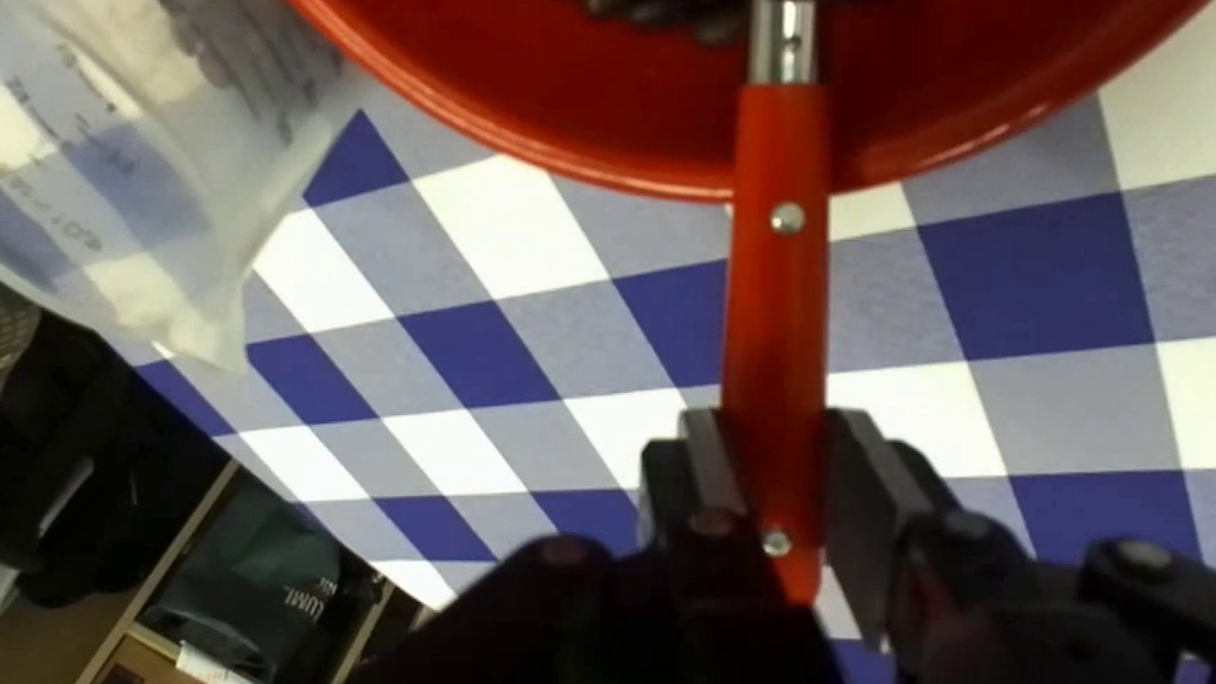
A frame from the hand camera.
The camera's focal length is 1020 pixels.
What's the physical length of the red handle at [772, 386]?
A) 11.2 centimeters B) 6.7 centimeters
B
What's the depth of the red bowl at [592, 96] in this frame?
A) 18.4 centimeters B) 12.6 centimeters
A
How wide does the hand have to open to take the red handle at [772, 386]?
1.5 centimeters
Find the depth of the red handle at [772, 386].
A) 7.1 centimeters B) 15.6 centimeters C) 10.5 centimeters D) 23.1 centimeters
B
